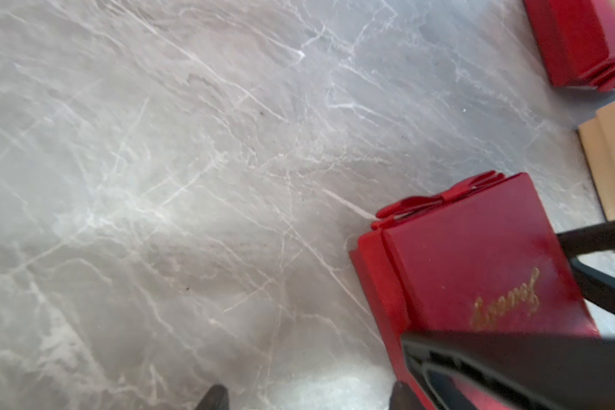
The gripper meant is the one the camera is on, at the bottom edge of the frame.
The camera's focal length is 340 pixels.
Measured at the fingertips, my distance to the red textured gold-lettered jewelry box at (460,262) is 72 mm.
